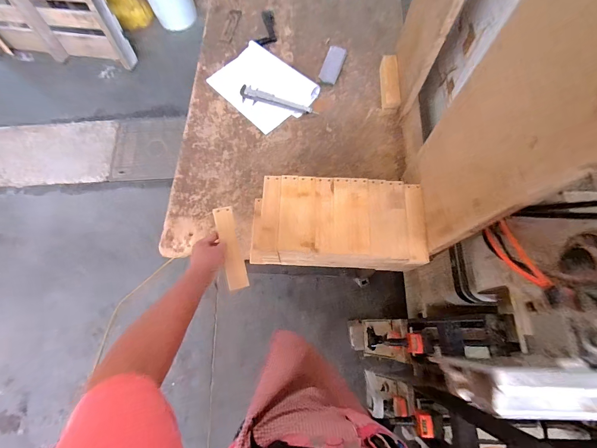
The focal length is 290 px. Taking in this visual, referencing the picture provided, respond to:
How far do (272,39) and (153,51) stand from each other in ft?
4.70

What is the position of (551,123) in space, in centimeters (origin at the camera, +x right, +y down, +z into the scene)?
(27.4, -10.9, 31.7)

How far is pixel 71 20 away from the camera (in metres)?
1.75

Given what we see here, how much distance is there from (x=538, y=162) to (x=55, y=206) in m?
2.19

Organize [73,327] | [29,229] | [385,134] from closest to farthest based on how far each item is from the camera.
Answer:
[385,134] → [73,327] → [29,229]

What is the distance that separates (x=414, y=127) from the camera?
80.6 cm

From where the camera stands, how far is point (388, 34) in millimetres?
1007

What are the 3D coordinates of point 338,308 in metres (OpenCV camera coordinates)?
(0.182, 0.381, 1.322)

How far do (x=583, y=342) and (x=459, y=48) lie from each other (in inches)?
27.72

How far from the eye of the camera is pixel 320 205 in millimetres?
675

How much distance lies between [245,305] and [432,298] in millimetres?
816

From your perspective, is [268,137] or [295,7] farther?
[295,7]

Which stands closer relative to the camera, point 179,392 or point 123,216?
point 179,392

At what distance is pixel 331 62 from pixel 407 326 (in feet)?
2.88

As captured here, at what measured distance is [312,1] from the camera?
106.1 centimetres

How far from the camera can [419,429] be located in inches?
28.53

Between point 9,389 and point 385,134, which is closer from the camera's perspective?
point 385,134

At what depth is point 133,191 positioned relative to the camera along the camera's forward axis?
5.734 ft

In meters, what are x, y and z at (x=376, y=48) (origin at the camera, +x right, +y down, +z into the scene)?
(0.268, -0.605, 1.006)

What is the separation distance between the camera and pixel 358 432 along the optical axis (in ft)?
1.44

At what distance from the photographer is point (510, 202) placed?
0.38m

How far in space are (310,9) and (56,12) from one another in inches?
66.27

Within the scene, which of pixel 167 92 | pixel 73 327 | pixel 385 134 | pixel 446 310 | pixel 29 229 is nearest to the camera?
pixel 385 134
